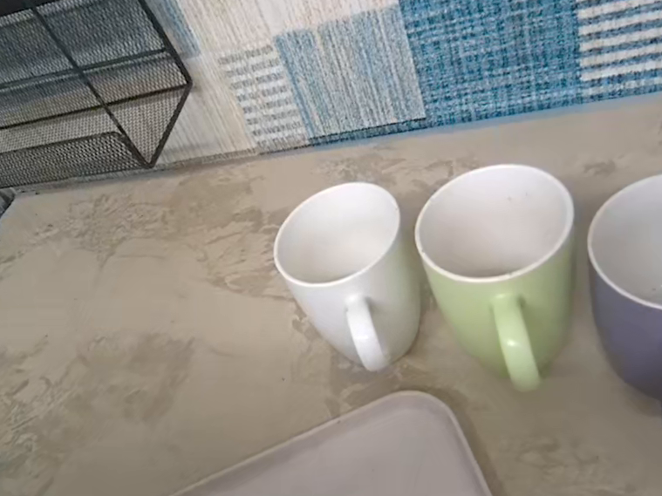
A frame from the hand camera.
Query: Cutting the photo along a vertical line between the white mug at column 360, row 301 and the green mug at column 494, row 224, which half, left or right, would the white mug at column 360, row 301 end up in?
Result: left
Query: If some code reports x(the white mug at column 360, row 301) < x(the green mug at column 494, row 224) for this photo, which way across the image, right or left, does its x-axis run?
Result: right
